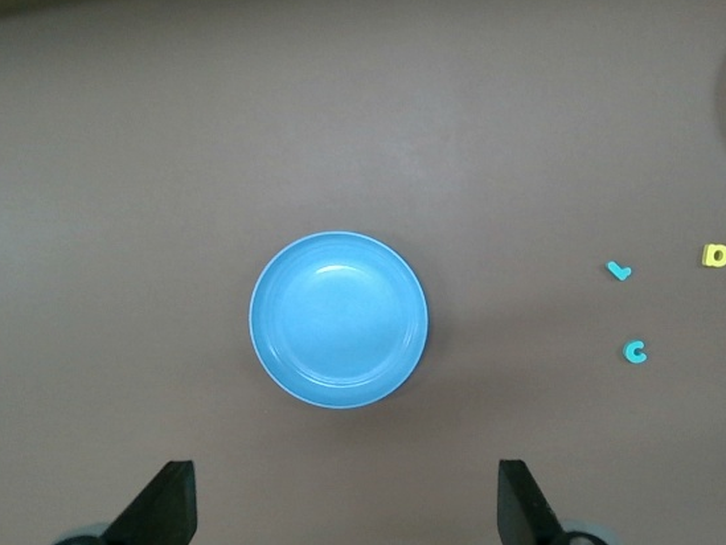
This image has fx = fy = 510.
<question>Give a pixel on a blue plate, and its distance along the optical axis in mm.</question>
<answer>(x=339, y=320), 583 mm</answer>
